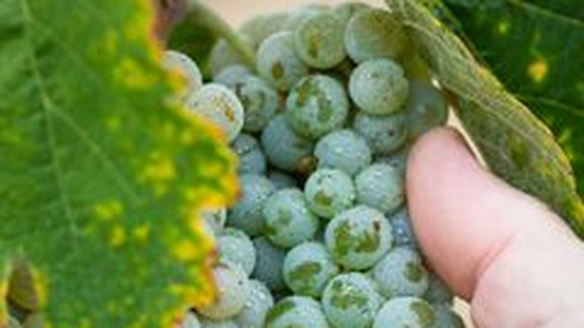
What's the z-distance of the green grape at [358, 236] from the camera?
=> 25.3 inches
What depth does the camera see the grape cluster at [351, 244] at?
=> 25.4 inches
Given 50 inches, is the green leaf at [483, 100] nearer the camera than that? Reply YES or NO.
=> YES
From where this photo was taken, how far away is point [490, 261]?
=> 25.4 inches
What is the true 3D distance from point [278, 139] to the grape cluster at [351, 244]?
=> 1.2 inches
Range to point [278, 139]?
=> 25.9 inches
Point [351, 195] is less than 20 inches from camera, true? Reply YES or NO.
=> NO
